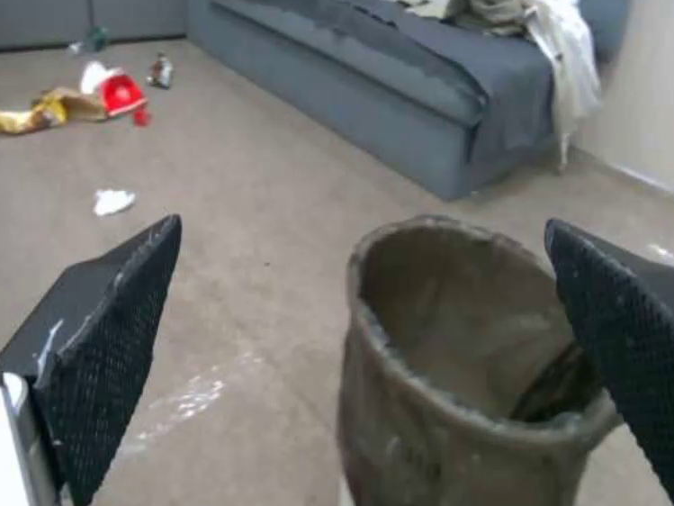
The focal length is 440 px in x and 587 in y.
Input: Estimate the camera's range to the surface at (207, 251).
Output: It's 32.8 in away.
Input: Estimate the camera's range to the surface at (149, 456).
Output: It's 20.5 in away.
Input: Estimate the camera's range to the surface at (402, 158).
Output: It's 47.1 in away.
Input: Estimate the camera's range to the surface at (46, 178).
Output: It's 36.0 in away.
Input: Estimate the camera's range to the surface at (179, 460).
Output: It's 20.6 in away.
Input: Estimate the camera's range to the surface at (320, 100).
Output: It's 53.3 in away.
